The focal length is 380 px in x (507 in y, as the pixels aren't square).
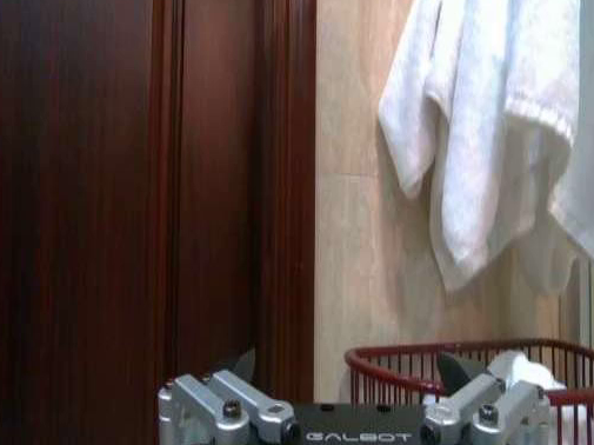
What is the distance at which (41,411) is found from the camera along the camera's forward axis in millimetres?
565

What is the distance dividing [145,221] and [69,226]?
0.330 ft

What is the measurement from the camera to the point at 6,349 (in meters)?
0.56

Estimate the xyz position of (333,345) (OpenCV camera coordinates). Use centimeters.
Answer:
(5.6, 13.5, 55.9)

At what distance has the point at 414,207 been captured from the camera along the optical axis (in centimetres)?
60.4

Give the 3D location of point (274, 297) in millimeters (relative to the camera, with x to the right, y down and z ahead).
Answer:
(-29, 77, 533)

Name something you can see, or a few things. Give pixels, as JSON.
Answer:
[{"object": "towel", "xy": [499, 99]}]

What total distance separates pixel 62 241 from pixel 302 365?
371mm

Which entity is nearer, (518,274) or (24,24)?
(24,24)

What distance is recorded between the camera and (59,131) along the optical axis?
22.95 inches

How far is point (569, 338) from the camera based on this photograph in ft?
2.11

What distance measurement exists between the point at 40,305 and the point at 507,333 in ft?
2.41

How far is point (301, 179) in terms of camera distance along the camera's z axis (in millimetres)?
540

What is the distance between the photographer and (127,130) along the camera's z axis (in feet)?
1.98

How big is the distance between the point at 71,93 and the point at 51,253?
0.578ft

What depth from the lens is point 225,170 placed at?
2.066ft

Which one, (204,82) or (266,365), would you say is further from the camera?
(204,82)

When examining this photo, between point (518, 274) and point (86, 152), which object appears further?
point (518, 274)
